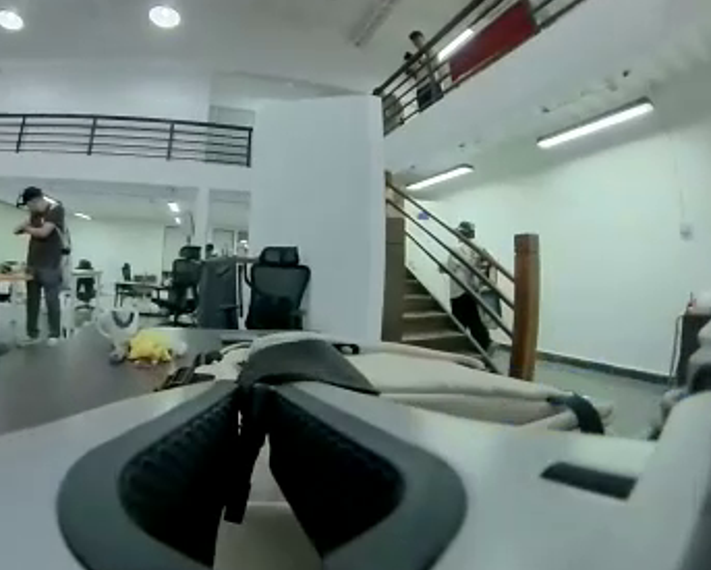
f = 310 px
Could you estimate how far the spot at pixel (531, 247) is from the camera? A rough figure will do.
About 2.4 m from the camera.
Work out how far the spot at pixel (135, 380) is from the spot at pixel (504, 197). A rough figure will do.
I get 4.6 m.
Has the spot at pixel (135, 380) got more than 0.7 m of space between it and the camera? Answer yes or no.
No.
